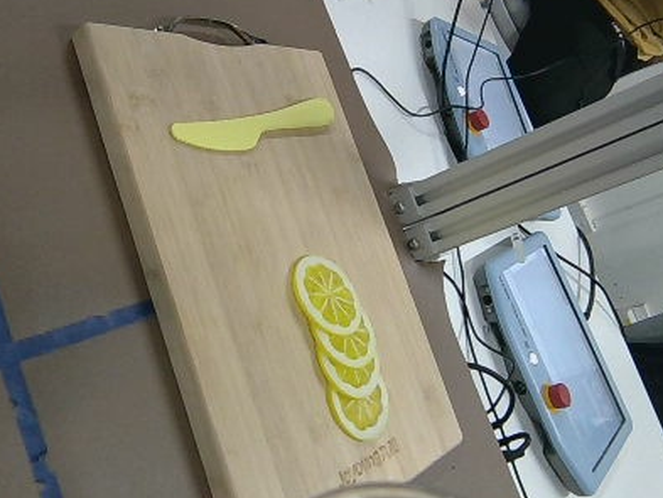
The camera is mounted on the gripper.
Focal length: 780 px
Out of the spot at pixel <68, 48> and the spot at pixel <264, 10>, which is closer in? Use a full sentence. In this photo, of the spot at pixel <68, 48> and the spot at pixel <264, 10>, the one closer to the camera is the spot at pixel <68, 48>.
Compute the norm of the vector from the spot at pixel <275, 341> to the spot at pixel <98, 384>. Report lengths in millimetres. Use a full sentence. In the real scene, the spot at pixel <275, 341> and the spot at pixel <98, 384> are separated by 119 mm, point to point.
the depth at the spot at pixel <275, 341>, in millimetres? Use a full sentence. The distance between the lens and the spot at pixel <275, 341> is 481 mm.
